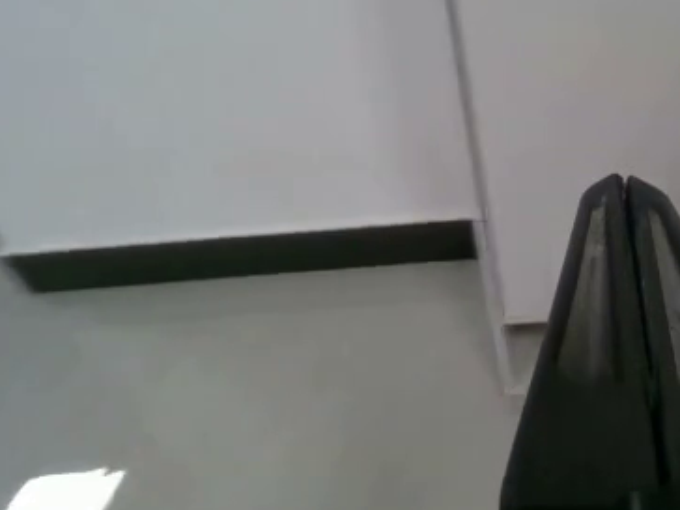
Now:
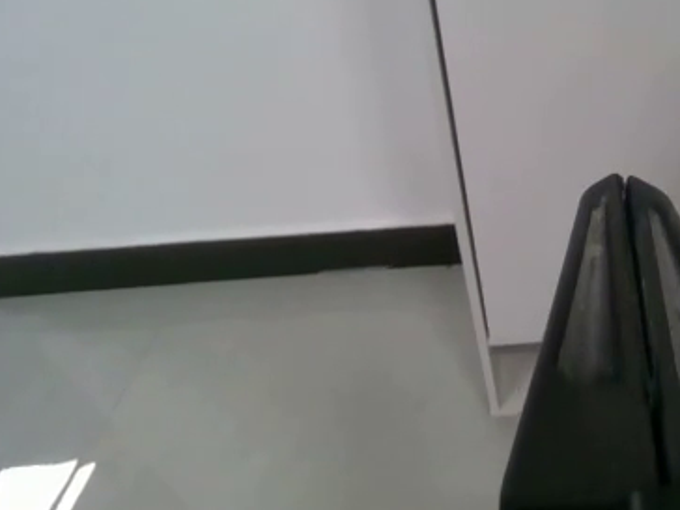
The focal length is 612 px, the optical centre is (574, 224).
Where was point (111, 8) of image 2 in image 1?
[152, 21]
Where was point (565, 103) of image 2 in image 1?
[571, 98]
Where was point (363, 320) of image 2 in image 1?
[385, 310]
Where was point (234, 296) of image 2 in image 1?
[263, 289]
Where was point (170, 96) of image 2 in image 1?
[205, 101]
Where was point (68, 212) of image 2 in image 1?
[109, 212]
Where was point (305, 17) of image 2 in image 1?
[329, 25]
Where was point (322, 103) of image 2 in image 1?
[345, 106]
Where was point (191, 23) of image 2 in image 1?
[224, 33]
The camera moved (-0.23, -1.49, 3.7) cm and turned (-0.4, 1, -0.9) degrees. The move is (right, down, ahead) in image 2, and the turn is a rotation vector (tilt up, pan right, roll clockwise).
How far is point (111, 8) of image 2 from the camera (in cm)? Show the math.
Same point in image 1: (152, 21)
Lens distortion: too large to triangulate
Estimated depth ≈ 54.6 cm
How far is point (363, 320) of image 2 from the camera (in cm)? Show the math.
Same point in image 1: (385, 310)
Lens distortion: small
Corrected for the turn = (385, 310) rotated by (0.4, -1, 0.9) degrees = (372, 303)
Shift in y = 303 - 320 = -17 px
Pixels from centre = 303 - 224 = 79 px
Depth = (focal length × move down - pixels from centre × move ahead) / shift = (612 × (-1.49) - 79 × 3.7) / (-17) = (-911.88 - 292.3) / (-17) = -1204.18 / (-17) = 70.8 cm
